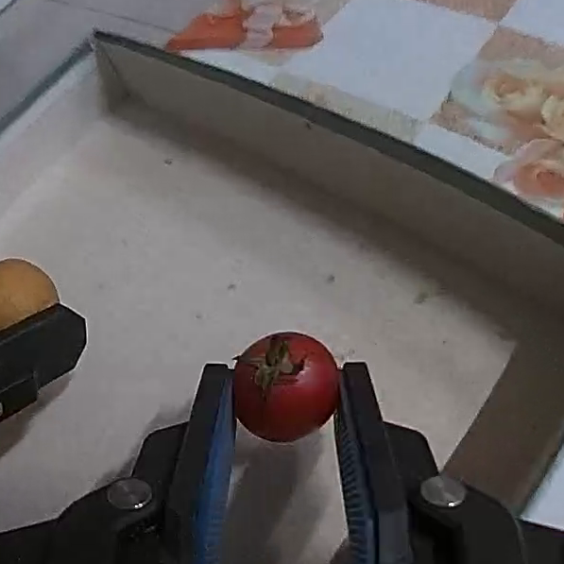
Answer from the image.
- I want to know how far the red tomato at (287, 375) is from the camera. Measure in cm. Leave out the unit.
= 10.4
